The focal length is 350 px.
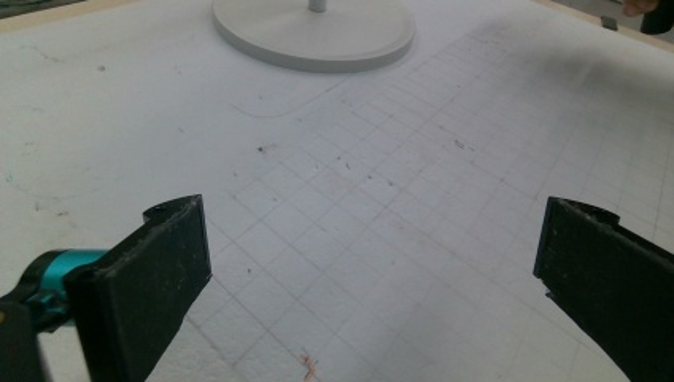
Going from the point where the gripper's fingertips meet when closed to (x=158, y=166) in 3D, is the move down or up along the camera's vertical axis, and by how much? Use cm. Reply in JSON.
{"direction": "up", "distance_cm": 2.3}

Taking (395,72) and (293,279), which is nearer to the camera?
(293,279)

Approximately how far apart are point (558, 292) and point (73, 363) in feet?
0.577

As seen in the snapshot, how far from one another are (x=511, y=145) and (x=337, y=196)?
5.94 inches

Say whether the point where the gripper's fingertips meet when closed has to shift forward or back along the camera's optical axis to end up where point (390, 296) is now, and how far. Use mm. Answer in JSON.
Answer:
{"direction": "forward", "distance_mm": 62}

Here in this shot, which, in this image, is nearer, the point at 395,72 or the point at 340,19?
the point at 395,72

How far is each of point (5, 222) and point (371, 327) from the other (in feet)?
0.637

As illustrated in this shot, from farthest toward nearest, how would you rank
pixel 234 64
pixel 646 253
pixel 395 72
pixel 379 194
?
pixel 395 72 → pixel 234 64 → pixel 379 194 → pixel 646 253

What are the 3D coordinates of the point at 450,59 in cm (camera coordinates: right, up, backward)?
(11.4, 13.2, -34.6)

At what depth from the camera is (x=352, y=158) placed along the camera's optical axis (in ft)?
0.778

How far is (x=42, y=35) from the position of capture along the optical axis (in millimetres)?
289

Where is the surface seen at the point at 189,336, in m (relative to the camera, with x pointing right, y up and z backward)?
(-0.065, -0.064, -0.152)

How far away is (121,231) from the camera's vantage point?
18.1cm

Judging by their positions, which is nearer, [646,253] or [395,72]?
[646,253]

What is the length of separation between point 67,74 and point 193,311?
224 millimetres

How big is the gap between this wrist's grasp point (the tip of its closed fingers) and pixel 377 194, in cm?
10.7

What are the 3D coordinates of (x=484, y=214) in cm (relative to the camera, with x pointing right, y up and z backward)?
(9.3, -1.5, -21.9)

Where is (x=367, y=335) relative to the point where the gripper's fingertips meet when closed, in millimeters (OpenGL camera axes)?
(5, -60, -48)

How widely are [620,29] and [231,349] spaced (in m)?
0.655

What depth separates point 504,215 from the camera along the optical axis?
22.0 centimetres

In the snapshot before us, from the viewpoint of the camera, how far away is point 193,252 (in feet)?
0.273

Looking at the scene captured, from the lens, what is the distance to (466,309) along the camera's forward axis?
17.6cm

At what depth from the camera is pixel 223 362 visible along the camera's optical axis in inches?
5.79

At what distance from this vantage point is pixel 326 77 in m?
0.298

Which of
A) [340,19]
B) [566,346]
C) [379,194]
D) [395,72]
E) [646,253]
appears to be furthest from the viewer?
[340,19]

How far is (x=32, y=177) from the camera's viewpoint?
0.196 meters

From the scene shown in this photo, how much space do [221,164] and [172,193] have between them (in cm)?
3.5
